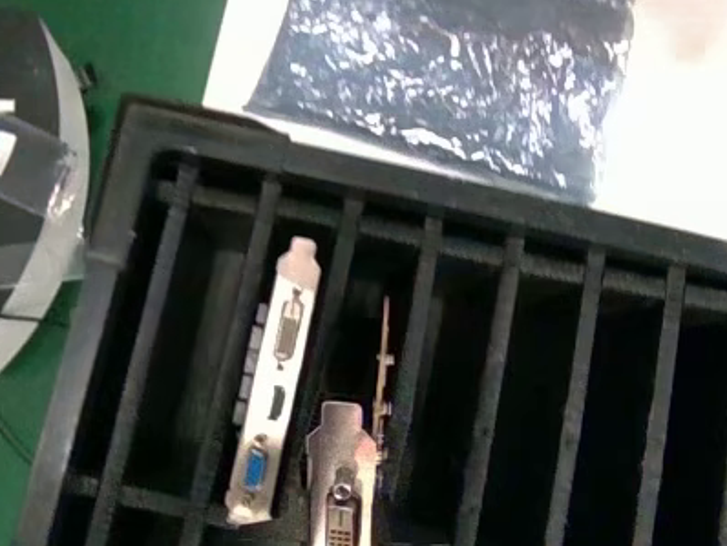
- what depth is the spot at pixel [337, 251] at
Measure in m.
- Maybe 0.340 metres.
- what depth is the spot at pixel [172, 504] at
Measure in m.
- Maybe 0.316 metres.
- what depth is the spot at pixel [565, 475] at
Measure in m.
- Maybe 0.335 metres.
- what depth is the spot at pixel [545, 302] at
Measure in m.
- Maybe 0.381 metres.
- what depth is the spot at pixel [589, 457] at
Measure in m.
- Maybe 0.382 metres.
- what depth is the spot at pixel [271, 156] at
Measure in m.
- Maybe 0.327 metres.
